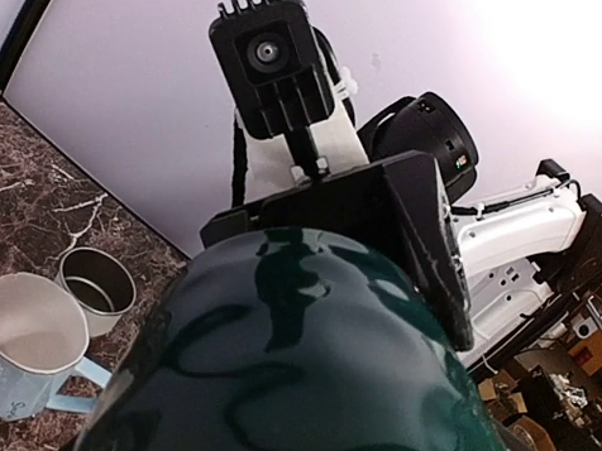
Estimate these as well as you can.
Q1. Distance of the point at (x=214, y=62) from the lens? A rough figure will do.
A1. About 0.60m.

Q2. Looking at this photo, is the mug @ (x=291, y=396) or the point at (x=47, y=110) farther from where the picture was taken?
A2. the point at (x=47, y=110)

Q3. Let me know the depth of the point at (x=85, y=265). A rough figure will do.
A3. It's about 0.38m away.

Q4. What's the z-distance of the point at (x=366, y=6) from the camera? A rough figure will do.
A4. Its depth is about 0.55m.

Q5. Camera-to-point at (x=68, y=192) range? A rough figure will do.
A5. Looks like 0.54m.

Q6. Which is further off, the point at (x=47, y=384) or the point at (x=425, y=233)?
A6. Looks like the point at (x=47, y=384).

